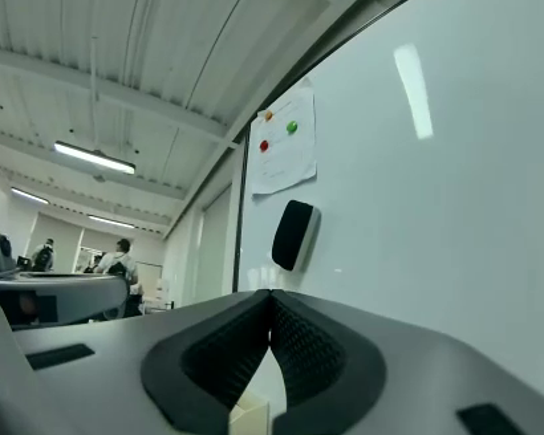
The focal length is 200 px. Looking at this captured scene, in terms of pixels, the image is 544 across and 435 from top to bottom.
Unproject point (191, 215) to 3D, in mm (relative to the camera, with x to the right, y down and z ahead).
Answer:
(-1463, -15, 3524)

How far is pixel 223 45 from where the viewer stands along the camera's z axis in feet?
4.068

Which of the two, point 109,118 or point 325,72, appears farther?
point 109,118

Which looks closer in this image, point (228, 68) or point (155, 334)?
point (155, 334)

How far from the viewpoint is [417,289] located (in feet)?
0.627

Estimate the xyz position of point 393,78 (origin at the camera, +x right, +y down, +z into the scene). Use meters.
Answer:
(0.206, -0.226, 0.256)

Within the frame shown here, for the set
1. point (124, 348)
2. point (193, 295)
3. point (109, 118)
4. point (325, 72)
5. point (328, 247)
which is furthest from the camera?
point (193, 295)

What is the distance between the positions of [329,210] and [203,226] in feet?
10.963

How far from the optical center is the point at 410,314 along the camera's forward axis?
0.189m

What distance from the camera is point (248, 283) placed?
421 millimetres

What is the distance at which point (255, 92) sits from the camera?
1.667m

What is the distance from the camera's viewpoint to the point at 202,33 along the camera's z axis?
3.709ft

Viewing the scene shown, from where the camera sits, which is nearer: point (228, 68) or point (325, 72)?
point (325, 72)

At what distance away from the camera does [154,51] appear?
1.207 meters

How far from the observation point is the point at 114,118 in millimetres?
1843

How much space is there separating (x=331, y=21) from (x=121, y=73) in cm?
191.6

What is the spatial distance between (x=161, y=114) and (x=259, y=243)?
6.520 feet

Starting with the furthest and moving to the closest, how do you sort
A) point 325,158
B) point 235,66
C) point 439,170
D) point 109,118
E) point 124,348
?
point 109,118 → point 235,66 → point 325,158 → point 439,170 → point 124,348

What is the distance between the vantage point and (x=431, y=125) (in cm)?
20.5

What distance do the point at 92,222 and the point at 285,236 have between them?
632.1 centimetres

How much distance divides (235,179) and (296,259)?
1878 mm

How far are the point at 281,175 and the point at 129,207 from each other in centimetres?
503.5

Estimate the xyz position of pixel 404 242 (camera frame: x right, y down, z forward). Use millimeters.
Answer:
(156, 33, 215)
